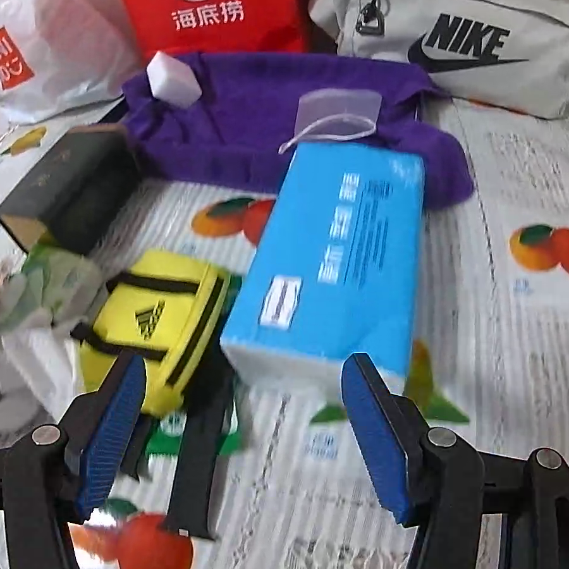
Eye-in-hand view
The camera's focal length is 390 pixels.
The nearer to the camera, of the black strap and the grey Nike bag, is the black strap.
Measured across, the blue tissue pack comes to 3 inches.
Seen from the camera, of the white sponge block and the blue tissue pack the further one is the white sponge block.
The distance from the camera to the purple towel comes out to 15 inches.
